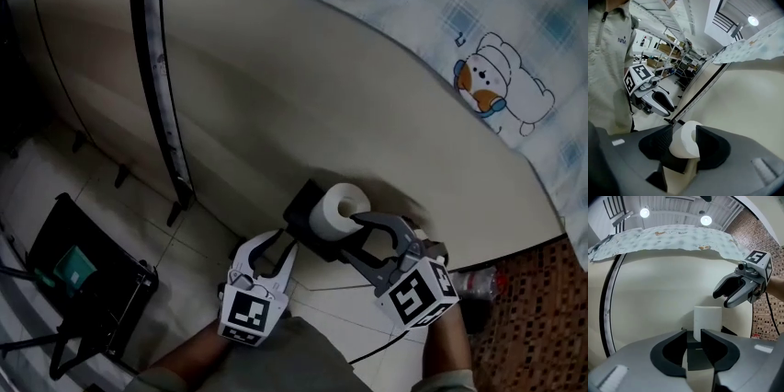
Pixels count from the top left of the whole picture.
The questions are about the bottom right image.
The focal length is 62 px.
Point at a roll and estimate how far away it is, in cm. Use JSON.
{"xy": [707, 317], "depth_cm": 16.3}
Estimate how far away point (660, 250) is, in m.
0.271
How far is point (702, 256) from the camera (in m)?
0.293
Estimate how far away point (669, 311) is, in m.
0.240
